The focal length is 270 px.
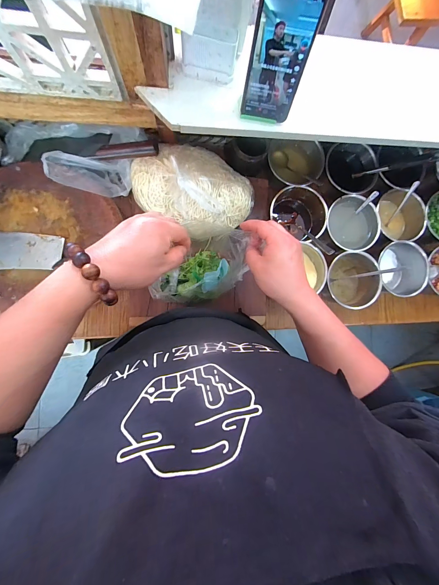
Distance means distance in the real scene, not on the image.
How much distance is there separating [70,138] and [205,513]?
2.258 ft

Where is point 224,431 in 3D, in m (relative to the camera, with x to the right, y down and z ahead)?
(0.005, 0.102, 0.203)

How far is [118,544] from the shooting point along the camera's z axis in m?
0.147

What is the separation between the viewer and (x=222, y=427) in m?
0.206

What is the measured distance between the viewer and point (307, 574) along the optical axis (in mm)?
133

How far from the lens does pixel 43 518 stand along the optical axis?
164 millimetres

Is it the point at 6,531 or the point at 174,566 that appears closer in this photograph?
the point at 174,566

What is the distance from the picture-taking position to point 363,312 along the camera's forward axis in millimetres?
676

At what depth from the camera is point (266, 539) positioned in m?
0.146

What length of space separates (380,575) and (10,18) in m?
0.633

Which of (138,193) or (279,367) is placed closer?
(279,367)

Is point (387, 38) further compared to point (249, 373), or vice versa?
point (387, 38)

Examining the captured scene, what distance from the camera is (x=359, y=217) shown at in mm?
626

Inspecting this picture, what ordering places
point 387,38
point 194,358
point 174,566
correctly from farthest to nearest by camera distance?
point 387,38
point 194,358
point 174,566

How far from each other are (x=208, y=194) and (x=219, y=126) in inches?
4.95

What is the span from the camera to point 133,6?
24.3 centimetres

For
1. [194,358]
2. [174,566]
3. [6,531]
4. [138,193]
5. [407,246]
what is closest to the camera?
[174,566]

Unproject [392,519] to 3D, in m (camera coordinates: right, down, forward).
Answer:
(0.102, 0.131, 0.155)

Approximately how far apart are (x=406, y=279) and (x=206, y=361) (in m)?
0.649

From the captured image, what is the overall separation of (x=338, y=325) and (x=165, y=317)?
0.254m

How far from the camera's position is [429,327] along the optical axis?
1.462 metres

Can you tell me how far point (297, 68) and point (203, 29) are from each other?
141 millimetres

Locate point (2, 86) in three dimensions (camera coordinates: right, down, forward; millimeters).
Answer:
(-348, -336, 442)
